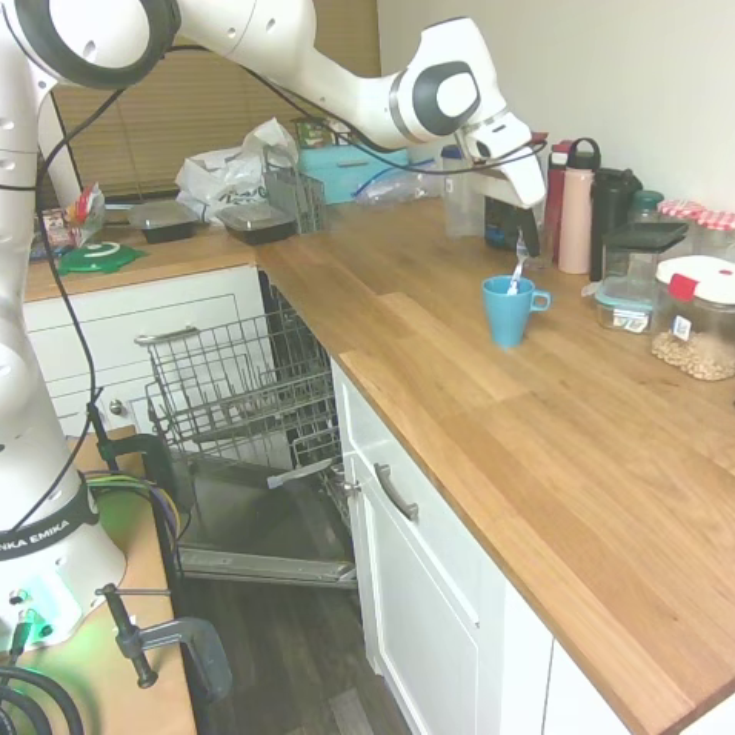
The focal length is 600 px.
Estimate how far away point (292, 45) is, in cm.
63.0
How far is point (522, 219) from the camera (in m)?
0.90
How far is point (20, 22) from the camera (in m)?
0.50
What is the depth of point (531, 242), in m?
0.93
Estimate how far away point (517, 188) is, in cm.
82.4
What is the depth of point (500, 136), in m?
0.82
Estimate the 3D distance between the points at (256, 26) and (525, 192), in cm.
38.6
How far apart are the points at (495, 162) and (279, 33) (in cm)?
32.4
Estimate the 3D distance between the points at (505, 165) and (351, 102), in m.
0.22
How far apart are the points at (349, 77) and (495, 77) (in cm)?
19.7
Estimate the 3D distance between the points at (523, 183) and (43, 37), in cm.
54.4
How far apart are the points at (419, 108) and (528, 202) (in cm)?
19.3
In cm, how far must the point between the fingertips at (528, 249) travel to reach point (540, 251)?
3.7
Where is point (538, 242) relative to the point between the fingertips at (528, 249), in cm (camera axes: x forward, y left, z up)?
-4.3, -1.1, 0.4
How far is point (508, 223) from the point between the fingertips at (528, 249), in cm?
5.3
